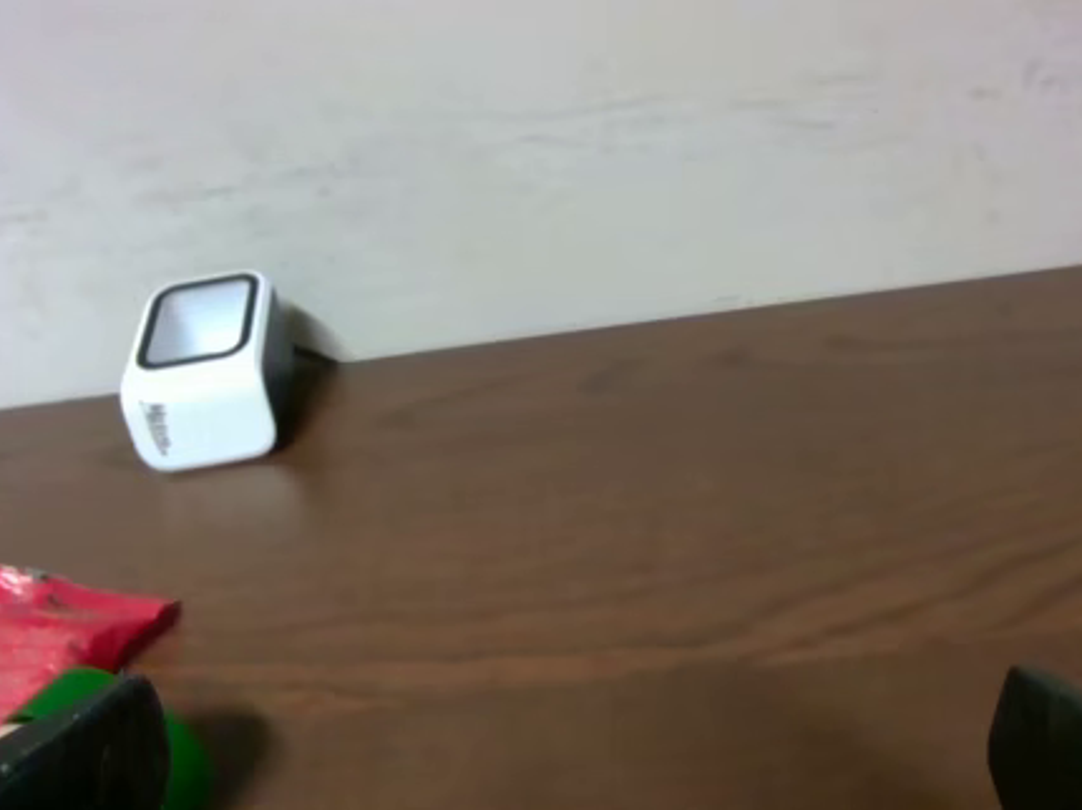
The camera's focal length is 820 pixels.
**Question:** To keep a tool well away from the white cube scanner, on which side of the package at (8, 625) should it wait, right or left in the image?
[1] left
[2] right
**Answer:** 1

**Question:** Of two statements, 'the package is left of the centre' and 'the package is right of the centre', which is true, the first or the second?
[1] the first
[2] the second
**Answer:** 1

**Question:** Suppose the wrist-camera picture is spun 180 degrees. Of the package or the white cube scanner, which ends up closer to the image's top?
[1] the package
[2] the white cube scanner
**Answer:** 1

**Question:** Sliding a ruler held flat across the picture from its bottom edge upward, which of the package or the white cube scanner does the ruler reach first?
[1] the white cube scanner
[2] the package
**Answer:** 2

